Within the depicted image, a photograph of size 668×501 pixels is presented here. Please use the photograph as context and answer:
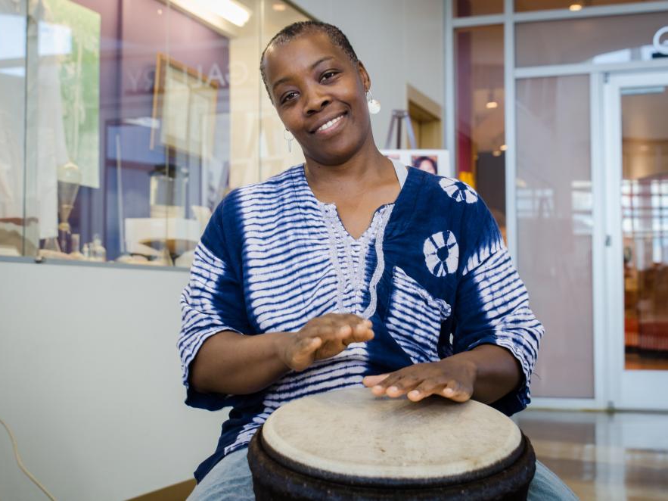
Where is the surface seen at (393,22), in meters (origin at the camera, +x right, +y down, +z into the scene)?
(0.43, -1.67, 5.32)

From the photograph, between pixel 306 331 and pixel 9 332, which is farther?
pixel 9 332

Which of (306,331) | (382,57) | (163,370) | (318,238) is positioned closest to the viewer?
(306,331)

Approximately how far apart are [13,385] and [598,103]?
482 cm

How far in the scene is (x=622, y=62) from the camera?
5655mm

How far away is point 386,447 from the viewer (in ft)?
2.74

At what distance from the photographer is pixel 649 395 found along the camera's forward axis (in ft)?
17.8

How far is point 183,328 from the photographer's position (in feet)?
4.18

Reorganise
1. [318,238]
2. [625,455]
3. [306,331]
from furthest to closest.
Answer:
[625,455]
[318,238]
[306,331]

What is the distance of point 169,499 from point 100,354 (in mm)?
765

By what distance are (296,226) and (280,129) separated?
2778mm

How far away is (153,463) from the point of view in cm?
292

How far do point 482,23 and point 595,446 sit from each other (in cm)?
360

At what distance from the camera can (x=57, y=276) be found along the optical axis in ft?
8.09

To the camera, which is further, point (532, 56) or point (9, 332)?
point (532, 56)

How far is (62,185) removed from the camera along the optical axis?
2.68m

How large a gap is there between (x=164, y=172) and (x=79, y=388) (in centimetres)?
110

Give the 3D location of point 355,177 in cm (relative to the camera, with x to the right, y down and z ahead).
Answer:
(4, -14, 142)

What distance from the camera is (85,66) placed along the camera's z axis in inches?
111

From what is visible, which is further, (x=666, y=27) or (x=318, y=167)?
(x=666, y=27)

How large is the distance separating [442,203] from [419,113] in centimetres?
475

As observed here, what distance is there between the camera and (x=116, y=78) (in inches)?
118

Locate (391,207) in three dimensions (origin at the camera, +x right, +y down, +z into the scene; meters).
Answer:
(0.11, -0.08, 1.35)
